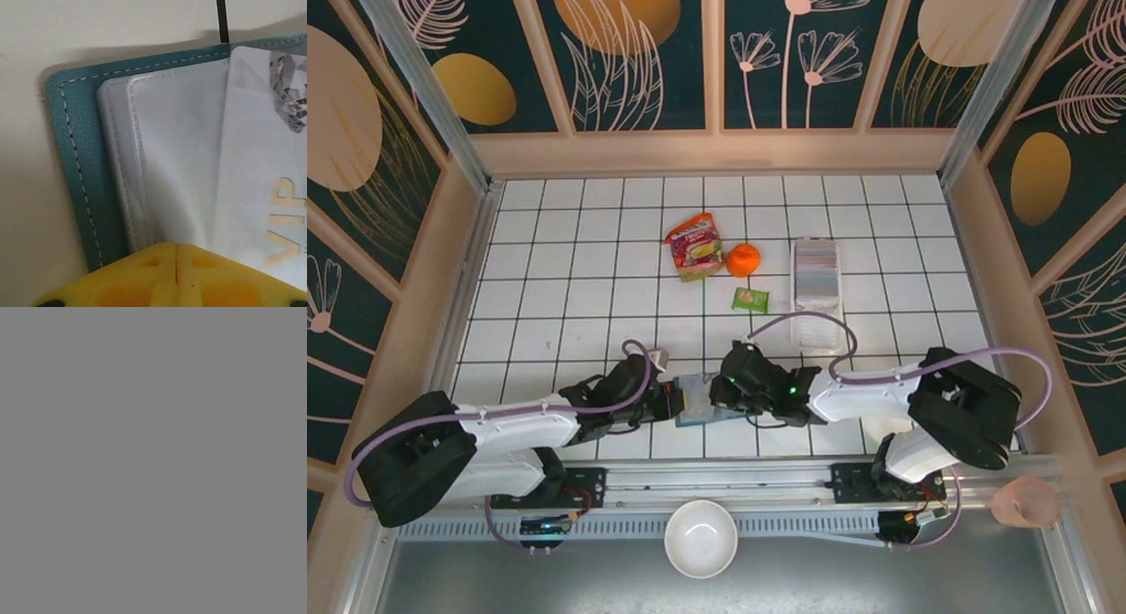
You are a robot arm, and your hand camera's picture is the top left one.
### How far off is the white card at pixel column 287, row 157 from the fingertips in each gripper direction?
Right 35 millimetres, up 17 millimetres, forward 25 millimetres.

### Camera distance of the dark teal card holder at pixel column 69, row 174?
~87 millimetres.

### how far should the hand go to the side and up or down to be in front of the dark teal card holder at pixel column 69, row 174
Left 25 millimetres, up 24 millimetres.

